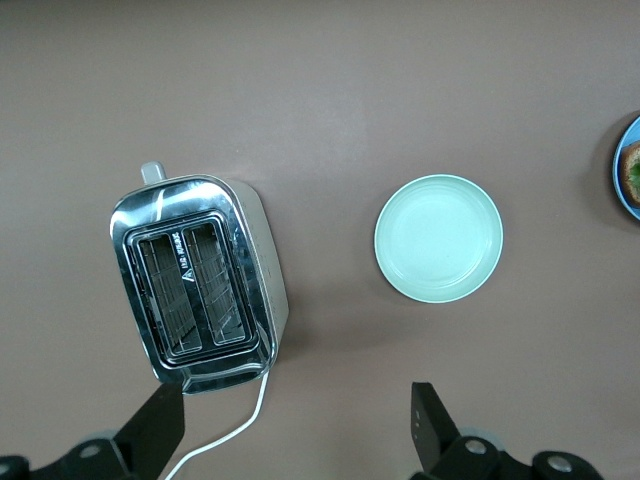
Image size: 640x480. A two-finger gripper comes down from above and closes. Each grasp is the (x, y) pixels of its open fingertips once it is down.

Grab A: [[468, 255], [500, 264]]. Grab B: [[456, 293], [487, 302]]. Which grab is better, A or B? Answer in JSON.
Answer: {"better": "A", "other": "finger_hits_object"}

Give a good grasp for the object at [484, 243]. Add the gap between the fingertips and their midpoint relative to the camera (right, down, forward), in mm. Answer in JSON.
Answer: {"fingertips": [[465, 250], [508, 253]], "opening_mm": 71, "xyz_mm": [260, 12, 613]}

